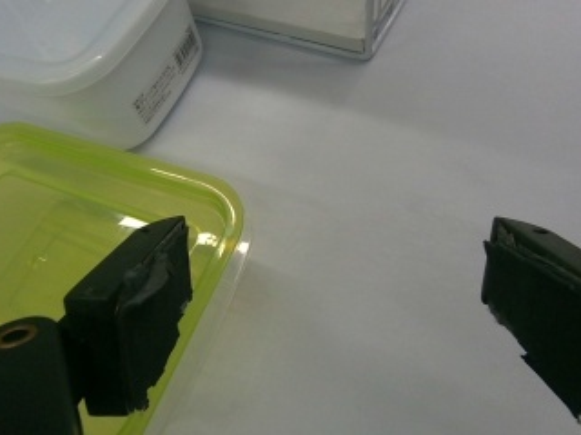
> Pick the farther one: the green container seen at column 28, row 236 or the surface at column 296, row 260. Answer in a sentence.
Measured from the camera, the farther of the green container seen at column 28, row 236 and the surface at column 296, row 260 is the green container seen at column 28, row 236.
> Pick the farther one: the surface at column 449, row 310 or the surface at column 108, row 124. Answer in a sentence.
Measured from the camera, the farther of the surface at column 449, row 310 and the surface at column 108, row 124 is the surface at column 108, row 124.
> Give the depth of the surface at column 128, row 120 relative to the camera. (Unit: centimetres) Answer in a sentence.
The z-distance from the camera to the surface at column 128, row 120 is 22 centimeters.
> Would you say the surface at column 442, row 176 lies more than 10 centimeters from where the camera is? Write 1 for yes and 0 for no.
1
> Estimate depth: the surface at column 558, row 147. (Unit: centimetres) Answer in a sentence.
In camera coordinates, the surface at column 558, row 147 has a depth of 20 centimeters.
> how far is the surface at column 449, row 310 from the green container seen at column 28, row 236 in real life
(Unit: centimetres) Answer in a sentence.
Between the green container seen at column 28, row 236 and the surface at column 449, row 310, the distance is 23 centimeters.
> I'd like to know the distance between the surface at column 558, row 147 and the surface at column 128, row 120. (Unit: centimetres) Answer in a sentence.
The distance of the surface at column 558, row 147 from the surface at column 128, row 120 is about 23 centimeters.
